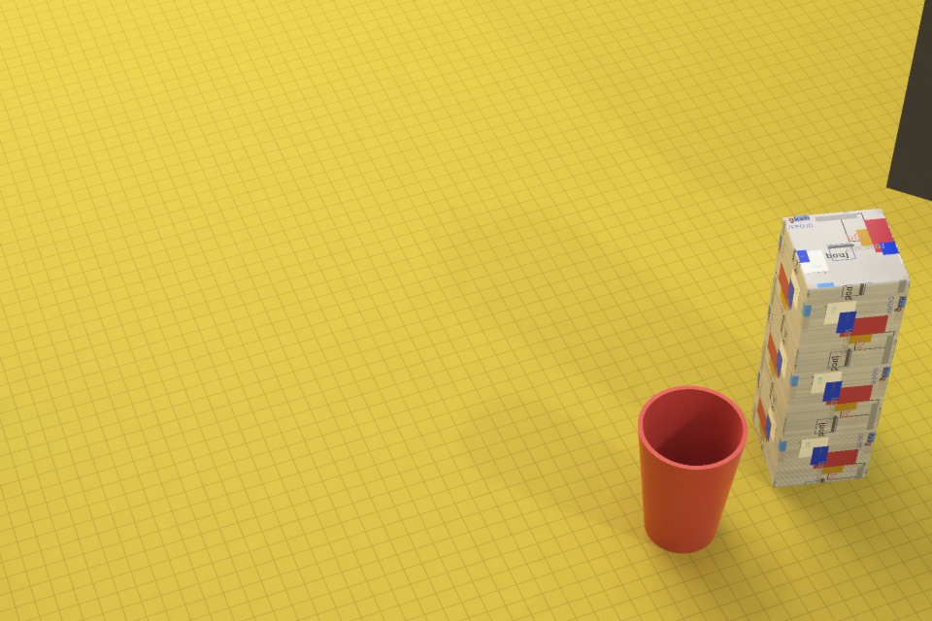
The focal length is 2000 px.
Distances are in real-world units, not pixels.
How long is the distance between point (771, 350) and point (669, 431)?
8.9 cm

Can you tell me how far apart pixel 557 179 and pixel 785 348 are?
1.118ft

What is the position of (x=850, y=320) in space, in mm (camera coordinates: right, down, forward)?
(240, 6, 1244)

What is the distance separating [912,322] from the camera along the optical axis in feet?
4.809

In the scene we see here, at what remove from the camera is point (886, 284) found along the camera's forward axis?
1224 millimetres

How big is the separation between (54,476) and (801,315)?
0.518m

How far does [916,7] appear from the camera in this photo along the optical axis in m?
1.724

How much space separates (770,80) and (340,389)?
484 mm

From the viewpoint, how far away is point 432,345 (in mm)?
1450

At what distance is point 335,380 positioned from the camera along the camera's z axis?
1.427 meters

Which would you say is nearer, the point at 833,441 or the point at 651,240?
the point at 833,441

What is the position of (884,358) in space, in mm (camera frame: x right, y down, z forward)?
(268, 31, 1275)

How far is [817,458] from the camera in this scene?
4.400ft

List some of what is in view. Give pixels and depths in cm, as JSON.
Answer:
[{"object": "cup", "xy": [689, 440], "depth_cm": 131.6}]

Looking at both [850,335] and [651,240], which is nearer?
[850,335]

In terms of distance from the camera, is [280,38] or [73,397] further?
[280,38]

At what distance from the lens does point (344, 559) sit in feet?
4.324

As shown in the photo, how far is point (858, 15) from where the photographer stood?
171.6 cm
